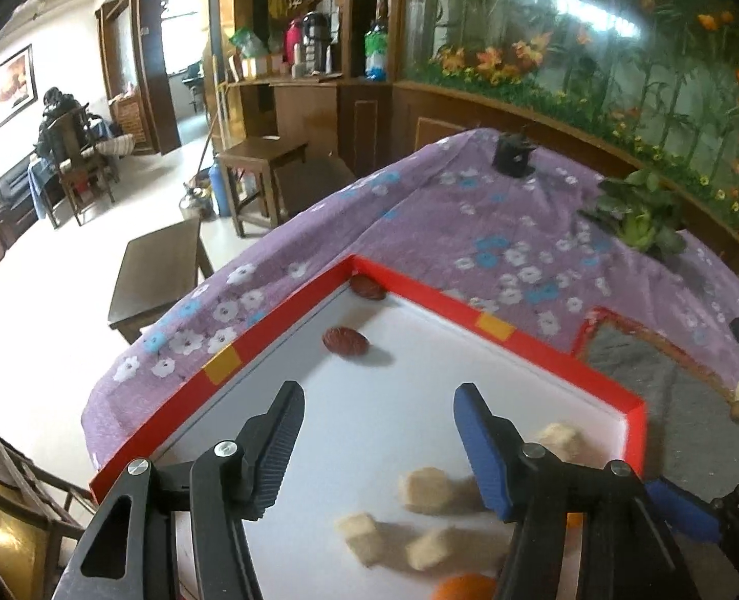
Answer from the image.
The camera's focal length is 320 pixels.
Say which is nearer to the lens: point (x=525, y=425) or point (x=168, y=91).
Point (x=525, y=425) is closest.

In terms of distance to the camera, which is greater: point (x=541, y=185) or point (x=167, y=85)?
Point (x=167, y=85) is the more distant one.

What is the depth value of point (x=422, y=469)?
141 mm, roughly.

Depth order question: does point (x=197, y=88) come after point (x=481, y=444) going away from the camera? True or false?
true

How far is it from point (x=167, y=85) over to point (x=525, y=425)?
Close to 3883 mm.

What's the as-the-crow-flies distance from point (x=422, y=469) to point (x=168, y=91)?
approx 3859 mm

